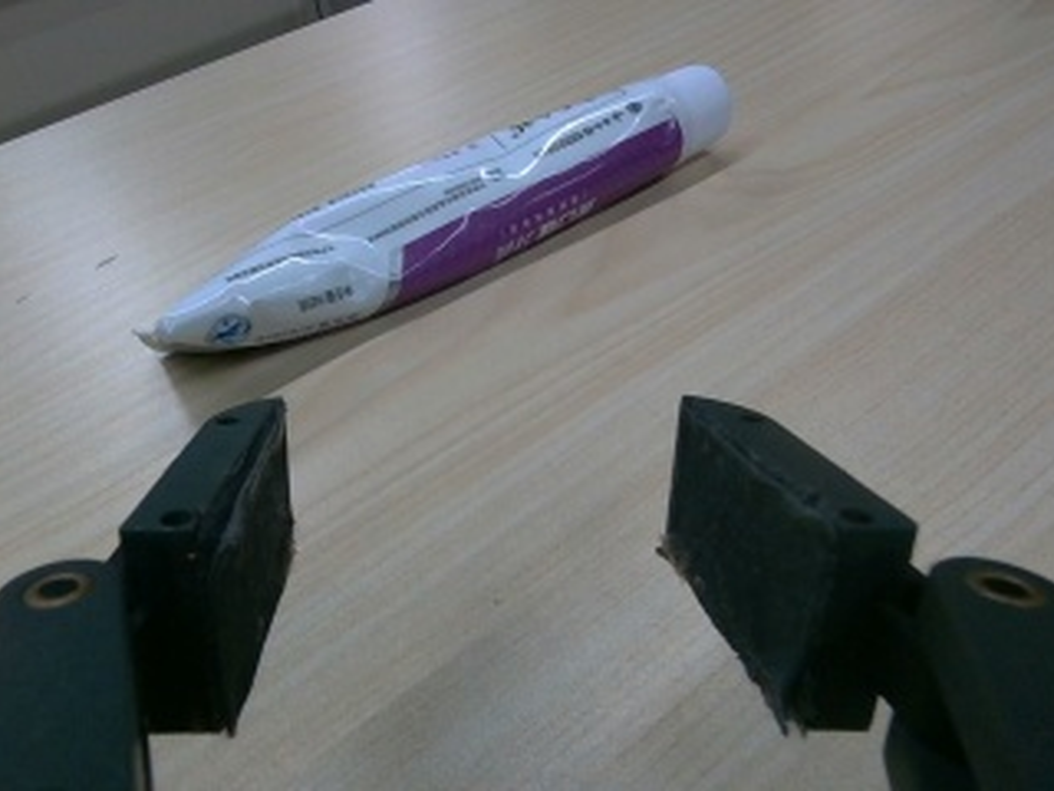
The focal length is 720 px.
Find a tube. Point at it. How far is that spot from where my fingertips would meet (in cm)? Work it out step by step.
Where the fingertips would meet: at (485, 443), depth ~ 11.4 cm
Tube: at (452, 205), depth ~ 20.5 cm
Ahead = object depth - fingertip depth = 20.5 - 11.4 = 9.1 cm
Right of the fingertips ~ -0.2 cm
Down from the fingertips ~ -6.2 cm
Straight-line distance = sqrt(ahead**2 + right**2 + down**2) = sqrt(9.1**2 + (-0.2)**2 + (-6.2)**2) = 11.0 cm
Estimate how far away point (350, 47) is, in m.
0.407
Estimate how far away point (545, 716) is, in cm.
12.0
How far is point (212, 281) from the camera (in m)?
0.193
